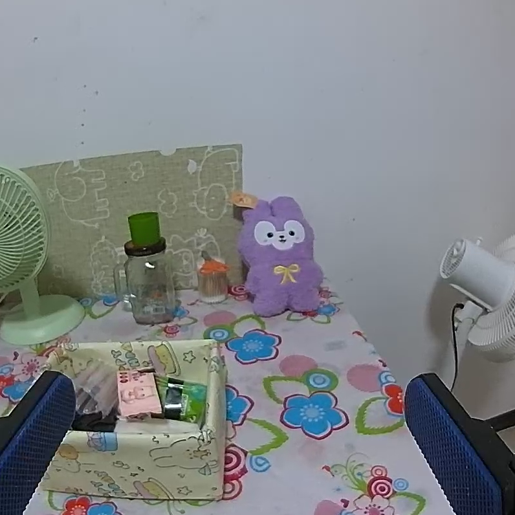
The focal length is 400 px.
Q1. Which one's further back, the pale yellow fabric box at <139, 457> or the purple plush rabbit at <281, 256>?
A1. the purple plush rabbit

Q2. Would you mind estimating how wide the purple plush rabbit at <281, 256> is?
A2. 12.8 cm

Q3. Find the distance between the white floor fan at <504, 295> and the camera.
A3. 67.3 cm

